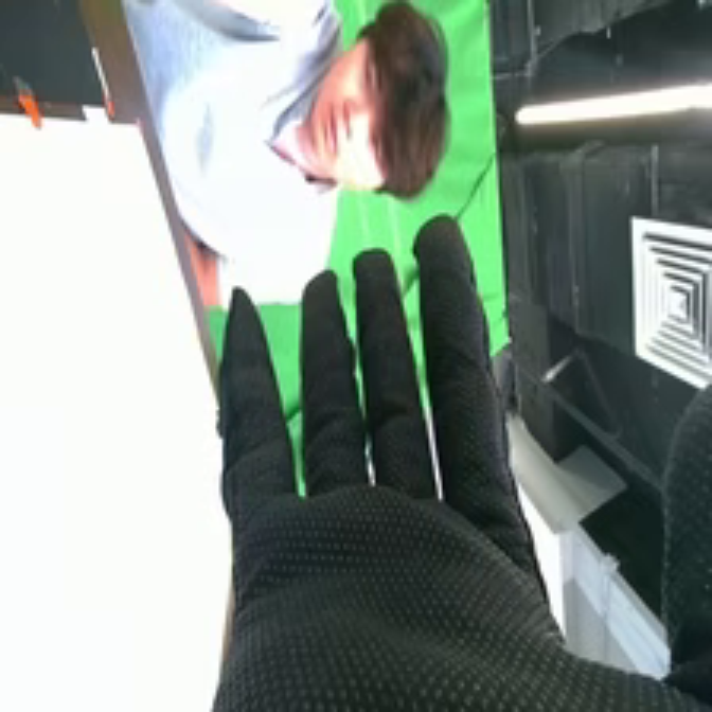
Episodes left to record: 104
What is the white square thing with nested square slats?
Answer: It looks like a ceiling air vent.
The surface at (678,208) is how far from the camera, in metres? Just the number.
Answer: 1.79
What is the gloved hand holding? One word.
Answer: Nothing
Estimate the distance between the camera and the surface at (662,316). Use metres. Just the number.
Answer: 1.94
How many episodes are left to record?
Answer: 104 episodes
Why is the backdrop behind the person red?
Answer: The backdrop behind the person is actually green, not red.
